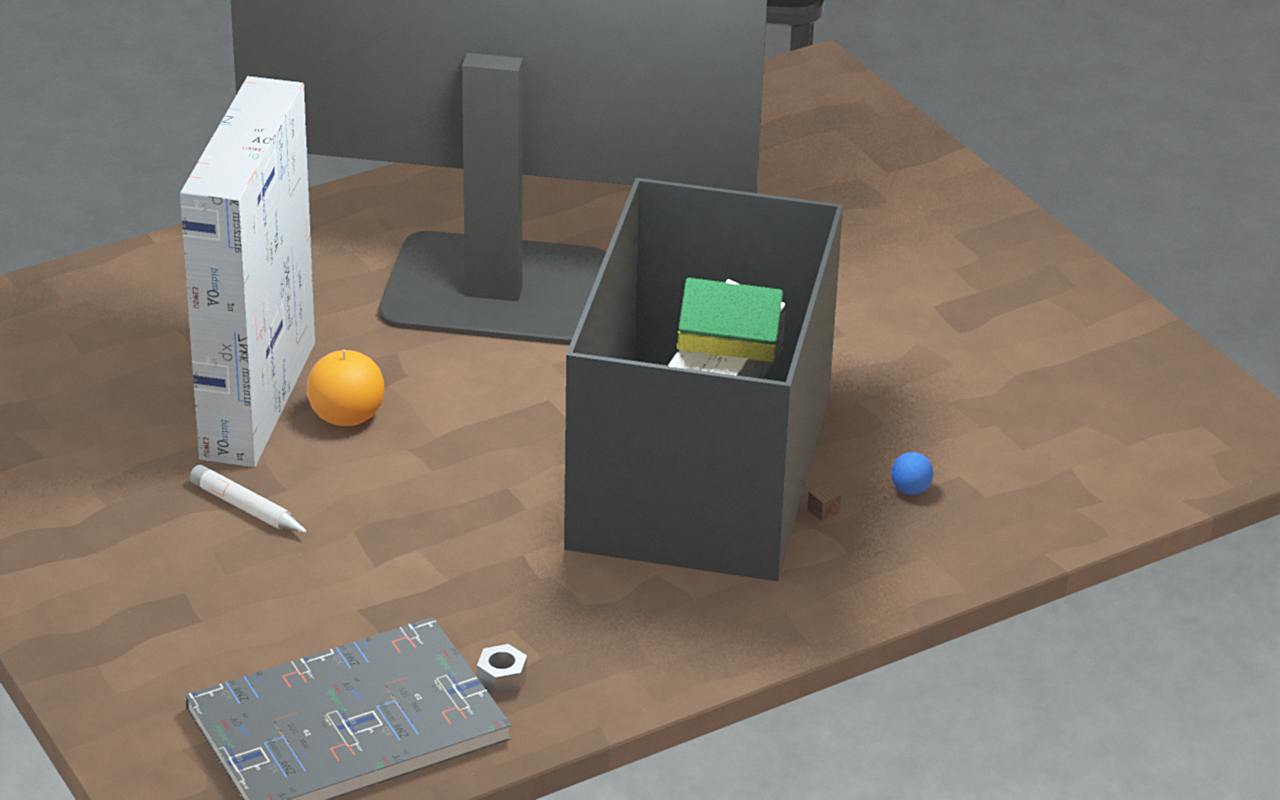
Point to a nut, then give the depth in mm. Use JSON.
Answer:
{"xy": [505, 662], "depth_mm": 2830}

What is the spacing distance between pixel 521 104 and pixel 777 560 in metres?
0.549

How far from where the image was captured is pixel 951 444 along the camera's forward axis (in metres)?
3.115

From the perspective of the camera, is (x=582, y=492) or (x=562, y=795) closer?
(x=582, y=492)

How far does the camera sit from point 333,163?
4.995m

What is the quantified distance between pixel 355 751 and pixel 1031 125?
266.6 centimetres

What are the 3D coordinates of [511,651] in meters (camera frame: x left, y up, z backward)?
(0.112, -0.220, -2.823)

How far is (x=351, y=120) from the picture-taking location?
3210 millimetres

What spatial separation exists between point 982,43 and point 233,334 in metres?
2.604

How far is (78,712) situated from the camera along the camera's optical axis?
109.30 inches

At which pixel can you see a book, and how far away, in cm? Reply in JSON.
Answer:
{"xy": [348, 716], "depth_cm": 275.5}

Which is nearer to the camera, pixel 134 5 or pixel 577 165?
pixel 577 165

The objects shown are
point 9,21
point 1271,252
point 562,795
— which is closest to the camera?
point 562,795

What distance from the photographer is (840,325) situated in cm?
327.3

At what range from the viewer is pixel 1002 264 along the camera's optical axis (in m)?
3.370

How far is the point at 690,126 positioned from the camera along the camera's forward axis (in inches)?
124.32

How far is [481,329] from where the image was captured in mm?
3238

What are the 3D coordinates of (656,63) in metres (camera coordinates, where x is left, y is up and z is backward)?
(-0.016, 0.325, -3.122)

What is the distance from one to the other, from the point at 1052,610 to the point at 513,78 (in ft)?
4.457
